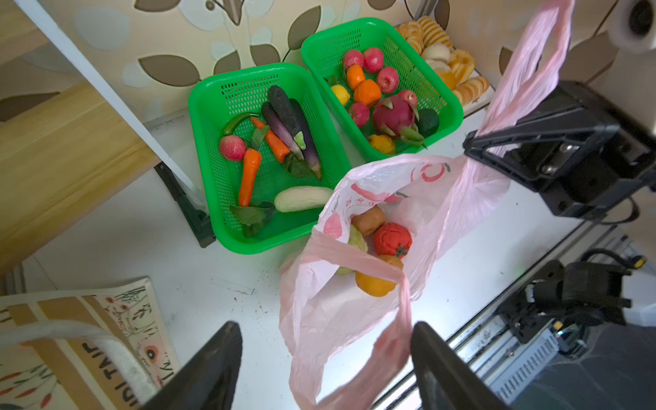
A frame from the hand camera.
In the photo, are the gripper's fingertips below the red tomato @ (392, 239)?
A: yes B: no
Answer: A
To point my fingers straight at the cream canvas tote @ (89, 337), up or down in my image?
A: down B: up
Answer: A
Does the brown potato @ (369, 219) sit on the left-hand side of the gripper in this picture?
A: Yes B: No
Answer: B
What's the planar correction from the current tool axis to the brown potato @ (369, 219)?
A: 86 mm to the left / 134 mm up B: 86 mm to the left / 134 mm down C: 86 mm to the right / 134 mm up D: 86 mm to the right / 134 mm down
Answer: D
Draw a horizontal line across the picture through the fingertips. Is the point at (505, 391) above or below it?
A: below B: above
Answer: A
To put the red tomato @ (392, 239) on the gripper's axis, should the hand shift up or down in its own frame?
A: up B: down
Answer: B
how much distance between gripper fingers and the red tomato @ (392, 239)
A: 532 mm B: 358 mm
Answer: B
